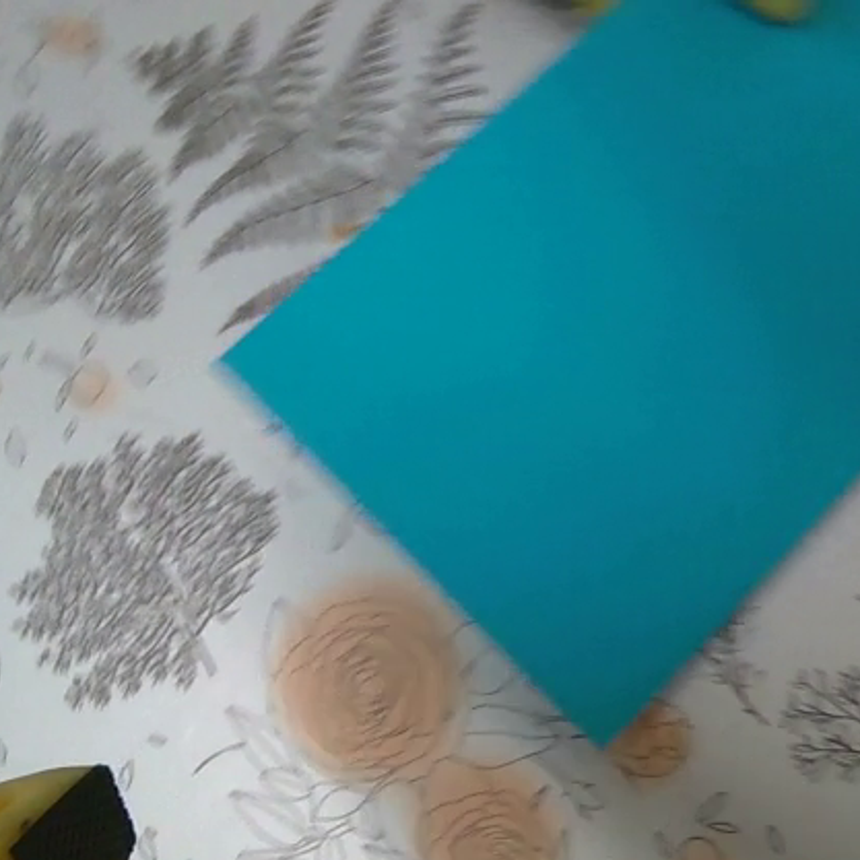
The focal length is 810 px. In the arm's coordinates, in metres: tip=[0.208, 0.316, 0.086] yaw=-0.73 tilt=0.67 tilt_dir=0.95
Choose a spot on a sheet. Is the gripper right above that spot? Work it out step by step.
Sheet: at (671, 374)
Where the gripper would land: (548, 750)
Gap right in the image ≈ 0.027 m
Gap up in the image ≈ 0.071 m
Image right, in the arm's axes = (cos(yaw), sin(yaw)) = (cos(-0.73), sin(-0.73)) = (0.745, -0.667)
Image up, in the arm's axes = (-sin(yaw), cos(yaw)) = (0.667, 0.745)
Move = gap right × image right + gap up × image up = 0.027 × (0.745, -0.667) + 0.071 × (0.667, 0.745) = (0.067, 0.035) m
Goal = tip + move = (0.208, 0.316) + (0.067, 0.035) = (0.275, 0.351) m
Length of the move = √(0.067² + 0.035²) = 0.076 m
Lined up (within 0.02 m)? 0.076 ≥ 0.02, so no
